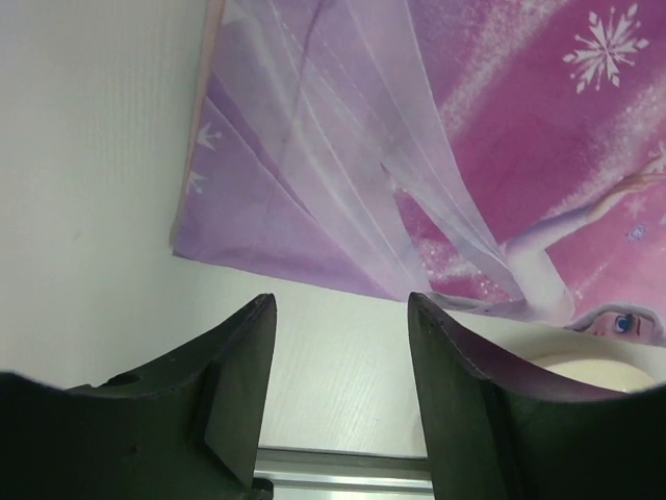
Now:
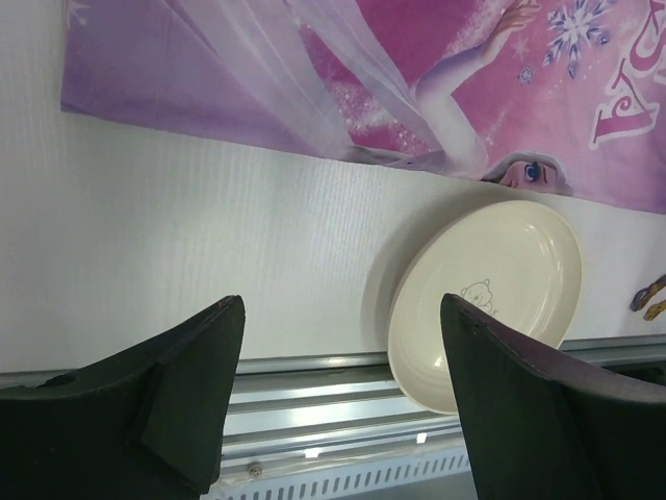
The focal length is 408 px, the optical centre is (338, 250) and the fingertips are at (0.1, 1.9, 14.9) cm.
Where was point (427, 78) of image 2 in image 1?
[520, 236]
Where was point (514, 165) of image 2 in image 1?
[604, 315]
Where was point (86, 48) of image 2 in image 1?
[200, 210]
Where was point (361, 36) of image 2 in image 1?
[457, 198]
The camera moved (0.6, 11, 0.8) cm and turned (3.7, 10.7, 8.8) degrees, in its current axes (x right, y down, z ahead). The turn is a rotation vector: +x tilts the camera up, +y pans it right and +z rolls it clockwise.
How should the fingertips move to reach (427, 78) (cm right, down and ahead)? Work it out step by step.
Same point in image 1: (520, 236)
Lens distortion: small
Without the rotation = (520, 236) rotated by (-3.7, -10.7, -8.8) degrees = (433, 242)
Parallax in y = 242 - 78 = 164 px
Pixels from centre = 242 - 250 = -8 px
Depth = (focal length * move down - pixels from centre * move ahead) / parallax = (408 * 11 - (-8) * 0.8) / 164 = (4488 - (-6.4)) / 164 = 4494.4 / 164 = 27.4 cm
Right of the camera = (x - centre x) * depth / focal length = (427 - 338) * 27.4 / 408 = 6.0 cm
Down from the camera = (y - centre y) * depth / focal length = (78 - 250) * 27.4 / 408 = -11.6 cm
From the fingertips = (right, down, depth) - fingertips = (6.0, -11.6, 27.4) - (0.1, 1.9, 14.9) = (5.9, -13.5, 12.5) cm
Is that point where the fingertips would close? no
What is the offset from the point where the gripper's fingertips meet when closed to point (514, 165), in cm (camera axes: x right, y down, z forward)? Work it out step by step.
Same point in image 1: (604, 315)
Lens distortion: small
Without the rotation = (604, 315) rotated by (-3.7, -10.7, -8.8) degrees = (516, 302)
Parallax in y = 302 - 165 = 137 px
Pixels from centre = 302 - 250 = 52 px
Depth = (focal length * move down - pixels from centre * move ahead) / parallax = (408 * 11 - 52 * 0.8) / 137 = (4488 - 41.6) / 137 = 4446.4 / 137 = 32.5 cm
Right of the camera ~ 14.2 cm
Down from the camera ~ -6.9 cm
From the fingertips = (right, down, depth) - fingertips = (14.2, -6.9, 32.5) - (0.1, 1.9, 14.9) = (14.1, -8.8, 17.6) cm
Is that point where the fingertips would close? no
